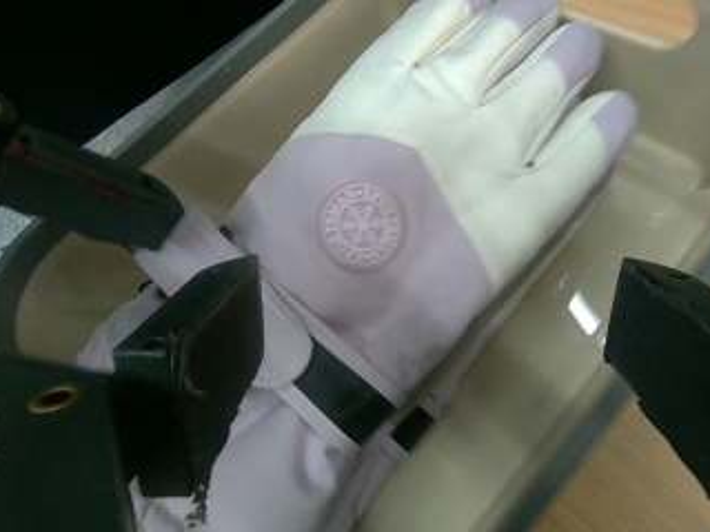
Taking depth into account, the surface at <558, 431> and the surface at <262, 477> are one hundred thirteen millimetres apart.
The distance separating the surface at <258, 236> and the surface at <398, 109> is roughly sixty-seven millimetres.
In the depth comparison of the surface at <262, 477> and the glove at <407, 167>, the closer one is the surface at <262, 477>.
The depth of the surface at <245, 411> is one hundred forty-nine millimetres.
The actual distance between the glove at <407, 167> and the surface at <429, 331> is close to fifty-six millimetres.
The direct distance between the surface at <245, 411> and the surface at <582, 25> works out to one hundred ninety-seven millimetres.
